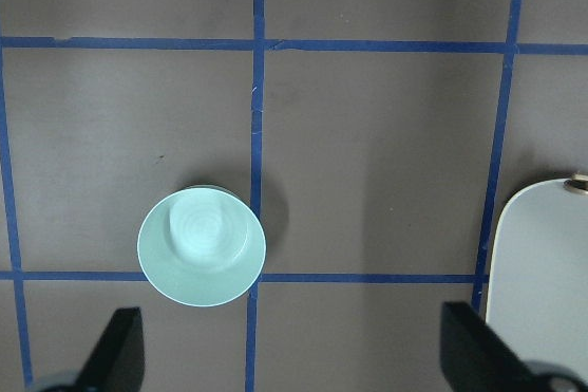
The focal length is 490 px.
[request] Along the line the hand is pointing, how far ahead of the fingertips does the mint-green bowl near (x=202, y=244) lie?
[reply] 33.3 cm.
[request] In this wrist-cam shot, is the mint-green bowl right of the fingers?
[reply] No.
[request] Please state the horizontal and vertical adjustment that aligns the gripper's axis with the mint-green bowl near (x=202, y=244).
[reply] Left 6.4 cm / down 8.8 cm.
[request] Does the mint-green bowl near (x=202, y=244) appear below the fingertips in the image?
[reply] No.
